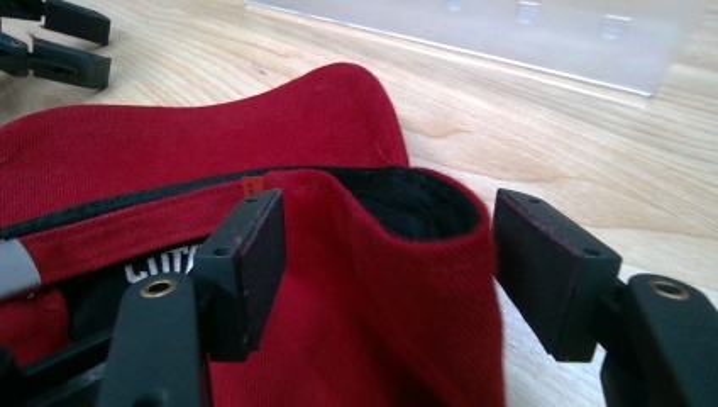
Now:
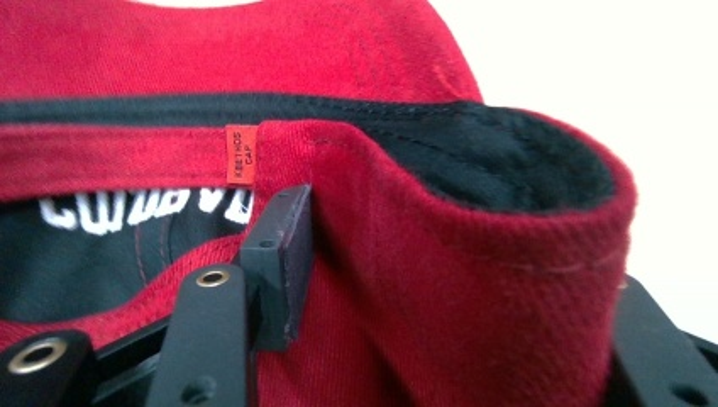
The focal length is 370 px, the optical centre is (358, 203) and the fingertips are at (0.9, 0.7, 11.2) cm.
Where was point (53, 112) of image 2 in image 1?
[129, 200]
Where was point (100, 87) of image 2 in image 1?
[158, 179]
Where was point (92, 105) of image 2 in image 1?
[154, 192]
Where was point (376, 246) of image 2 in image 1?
[360, 265]
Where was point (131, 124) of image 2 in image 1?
[179, 193]
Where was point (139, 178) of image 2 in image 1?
[192, 230]
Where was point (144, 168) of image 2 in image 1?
[194, 222]
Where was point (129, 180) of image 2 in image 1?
[186, 233]
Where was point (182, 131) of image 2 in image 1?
[212, 189]
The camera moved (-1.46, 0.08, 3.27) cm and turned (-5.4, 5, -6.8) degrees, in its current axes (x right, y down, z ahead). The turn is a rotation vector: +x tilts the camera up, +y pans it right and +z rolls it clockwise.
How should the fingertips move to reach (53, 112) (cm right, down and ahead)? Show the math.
In image 1: (129, 200)
Lens distortion: small
With the camera's turn undone = (129, 200) rotated by (5.4, -5, 6.8) degrees = (84, 133)
Disparity in x = 84 - 53 = 31 px
Pixels from centre = 84 - 358 = -274 px
Depth = (focal length * move right - pixels from centre * move ahead) / disparity = (370 * (-1.46) - (-274) * 3.27) / 31 = (-540.2 - (-895.98)) / 31 = 355.78 / 31 = 11.5 cm
Right of the camera = (x - centre x) * depth / focal length = (53 - 358) * 11.5 / 370 = -9.5 cm
Down from the camera = (y - centre y) * depth / focal length = (112 - 203) * 11.5 / 370 = -2.8 cm
Offset = (right, down, depth) - fingertips = (-9.5, -2.8, 11.5) - (0.9, 0.7, 11.2) = (-10.4, -3.5, 0.3) cm
Would closing now pinch that exact spot? no
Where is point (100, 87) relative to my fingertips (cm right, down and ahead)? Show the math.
In image 1: (158, 179)
Lens distortion: small
With the camera's turn undone = (158, 179) rotated by (5.4, -5, 6.8) degrees = (118, 114)
Disparity in y = 114 - 87 = 27 px
Pixels from centre = 114 - 203 = -89 px
Depth = (focal length * move down - pixels from centre * move ahead) / disparity = (370 * 0.08 - (-89) * 3.27) / 27 = (29.6 - (-291.03)) / 27 = 320.63 / 27 = 11.9 cm
Right of the camera = (x - centre x) * depth / focal length = (100 - 358) * 11.9 / 370 = -8.3 cm
Down from the camera = (y - centre y) * depth / focal length = (87 - 203) * 11.9 / 370 = -3.7 cm
Offset = (right, down, depth) - fingertips = (-8.3, -3.7, 11.9) - (0.9, 0.7, 11.2) = (-9.2, -4.4, 0.7) cm
Would closing now pinch that exact spot? no
